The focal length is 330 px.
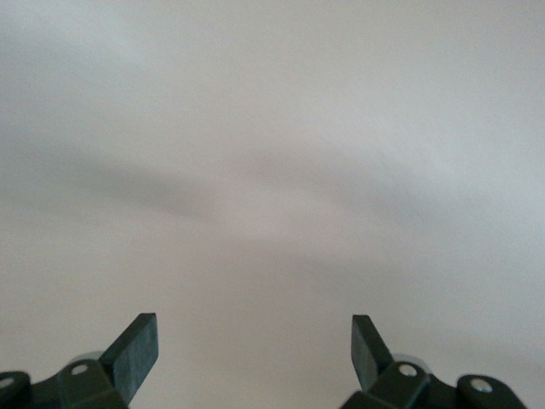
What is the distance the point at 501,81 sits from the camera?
11.42 inches

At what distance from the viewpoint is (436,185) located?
312 millimetres

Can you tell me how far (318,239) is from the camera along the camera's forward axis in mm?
315

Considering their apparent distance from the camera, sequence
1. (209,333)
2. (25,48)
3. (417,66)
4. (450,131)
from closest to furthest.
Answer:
1. (25,48)
2. (417,66)
3. (450,131)
4. (209,333)

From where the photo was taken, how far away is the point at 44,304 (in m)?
0.301

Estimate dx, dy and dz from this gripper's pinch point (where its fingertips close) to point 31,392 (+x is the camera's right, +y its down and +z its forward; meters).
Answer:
(-0.063, -0.007, -0.065)

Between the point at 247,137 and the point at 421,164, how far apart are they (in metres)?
0.162

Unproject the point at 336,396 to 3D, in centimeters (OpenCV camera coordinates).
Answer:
(7.1, 21.7, 37.7)

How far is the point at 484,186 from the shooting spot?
31.9 centimetres

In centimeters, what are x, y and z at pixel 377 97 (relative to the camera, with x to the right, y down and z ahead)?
(8.8, -9.5, 28.2)

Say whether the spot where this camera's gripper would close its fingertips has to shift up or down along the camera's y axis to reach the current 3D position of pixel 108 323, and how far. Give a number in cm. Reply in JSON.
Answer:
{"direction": "down", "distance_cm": 4.8}

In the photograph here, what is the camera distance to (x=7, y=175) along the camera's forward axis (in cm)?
26.5

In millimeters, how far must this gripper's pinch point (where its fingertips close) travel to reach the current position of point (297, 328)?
192

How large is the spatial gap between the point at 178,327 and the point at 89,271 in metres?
0.099

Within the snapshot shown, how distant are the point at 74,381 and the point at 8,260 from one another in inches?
10.03

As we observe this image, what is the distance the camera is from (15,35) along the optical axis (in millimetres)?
238

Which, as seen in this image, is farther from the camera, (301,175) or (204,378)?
(204,378)

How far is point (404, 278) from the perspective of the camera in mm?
340

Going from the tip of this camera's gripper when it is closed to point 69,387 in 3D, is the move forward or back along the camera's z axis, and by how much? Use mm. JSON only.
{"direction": "back", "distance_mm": 69}

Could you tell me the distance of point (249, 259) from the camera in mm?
312

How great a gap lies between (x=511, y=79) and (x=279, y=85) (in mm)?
208

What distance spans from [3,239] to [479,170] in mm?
433

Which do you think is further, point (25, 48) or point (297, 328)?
point (297, 328)

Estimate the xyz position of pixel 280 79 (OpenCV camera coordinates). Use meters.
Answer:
(0.004, -0.105, 0.268)

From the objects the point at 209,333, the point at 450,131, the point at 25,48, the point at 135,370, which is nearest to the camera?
the point at 135,370

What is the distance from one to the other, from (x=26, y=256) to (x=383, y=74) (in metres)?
0.345
